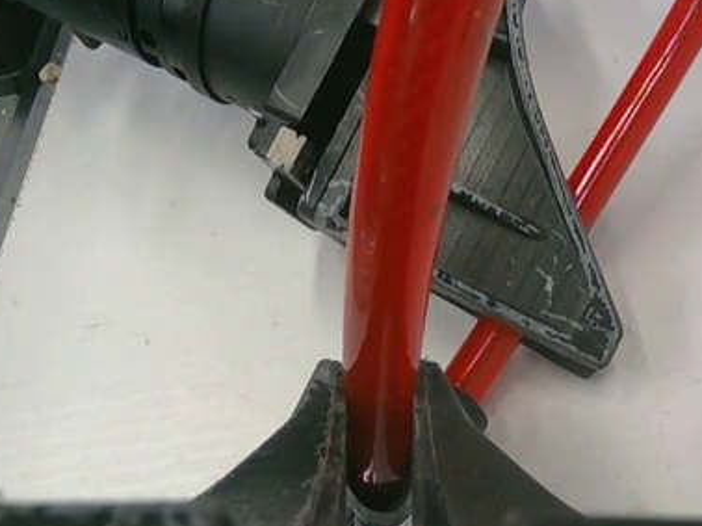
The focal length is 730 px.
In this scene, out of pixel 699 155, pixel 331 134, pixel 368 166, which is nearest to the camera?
pixel 368 166

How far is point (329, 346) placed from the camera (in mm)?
222

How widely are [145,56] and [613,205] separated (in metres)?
0.154

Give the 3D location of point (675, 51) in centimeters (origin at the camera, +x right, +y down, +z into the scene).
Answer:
(8.4, -5.5, 18.5)

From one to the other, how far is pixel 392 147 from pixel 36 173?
0.241 m

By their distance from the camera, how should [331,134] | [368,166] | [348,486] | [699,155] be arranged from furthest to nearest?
[699,155] → [331,134] → [348,486] → [368,166]

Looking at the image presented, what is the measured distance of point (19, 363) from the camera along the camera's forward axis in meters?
0.238

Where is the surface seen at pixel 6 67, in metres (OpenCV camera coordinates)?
(-0.155, -0.087, 0.335)

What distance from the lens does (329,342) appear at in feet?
0.731

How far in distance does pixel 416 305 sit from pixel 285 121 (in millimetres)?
78

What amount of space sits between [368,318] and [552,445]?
103 mm

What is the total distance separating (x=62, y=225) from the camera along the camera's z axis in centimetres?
27.5

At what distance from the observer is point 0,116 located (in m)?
0.328

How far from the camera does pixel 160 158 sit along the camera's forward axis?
289mm

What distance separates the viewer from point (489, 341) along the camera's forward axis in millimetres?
188

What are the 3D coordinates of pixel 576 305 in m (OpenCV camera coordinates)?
(0.057, 0.011, 0.179)

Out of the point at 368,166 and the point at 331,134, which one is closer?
the point at 368,166

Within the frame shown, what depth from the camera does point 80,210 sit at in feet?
0.913

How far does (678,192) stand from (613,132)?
5.7 centimetres

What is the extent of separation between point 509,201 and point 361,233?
88 millimetres

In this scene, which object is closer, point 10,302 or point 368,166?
point 368,166

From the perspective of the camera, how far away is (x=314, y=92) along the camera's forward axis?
173 millimetres

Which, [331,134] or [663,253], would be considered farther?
[663,253]
